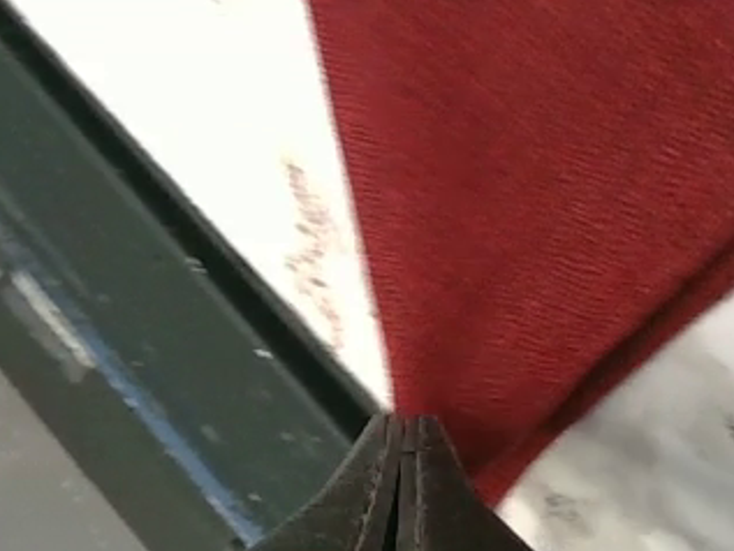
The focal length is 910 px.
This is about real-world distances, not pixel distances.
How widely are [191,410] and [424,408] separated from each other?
0.096 m

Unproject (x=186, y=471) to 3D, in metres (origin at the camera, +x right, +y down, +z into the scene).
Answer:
(-0.050, 0.054, 0.254)

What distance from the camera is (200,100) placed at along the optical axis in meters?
0.180

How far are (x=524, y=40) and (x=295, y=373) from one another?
0.101m

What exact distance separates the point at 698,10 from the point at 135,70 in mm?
120

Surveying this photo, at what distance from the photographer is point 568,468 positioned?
0.154 metres

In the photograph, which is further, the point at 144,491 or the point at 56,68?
the point at 144,491

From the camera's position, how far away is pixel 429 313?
0.152 meters

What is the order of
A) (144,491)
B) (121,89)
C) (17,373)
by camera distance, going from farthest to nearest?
(17,373) > (144,491) > (121,89)

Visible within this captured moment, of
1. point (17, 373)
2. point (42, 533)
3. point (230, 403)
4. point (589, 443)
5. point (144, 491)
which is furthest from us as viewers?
point (42, 533)

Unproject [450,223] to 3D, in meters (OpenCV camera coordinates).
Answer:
(0.013, -0.008, 0.143)

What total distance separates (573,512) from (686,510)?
0.077 feet

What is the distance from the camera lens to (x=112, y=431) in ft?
0.901

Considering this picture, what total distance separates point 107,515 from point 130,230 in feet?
0.424

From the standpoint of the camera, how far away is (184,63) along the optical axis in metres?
0.178

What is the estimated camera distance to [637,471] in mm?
144

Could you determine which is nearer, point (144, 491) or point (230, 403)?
point (230, 403)

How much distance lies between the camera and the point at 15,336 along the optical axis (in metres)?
0.290

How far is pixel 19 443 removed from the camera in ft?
1.089

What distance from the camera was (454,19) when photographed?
0.128 m

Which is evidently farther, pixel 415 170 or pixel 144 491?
pixel 144 491

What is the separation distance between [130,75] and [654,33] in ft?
0.382

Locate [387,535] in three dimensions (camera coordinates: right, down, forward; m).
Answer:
(0.002, 0.027, 0.094)
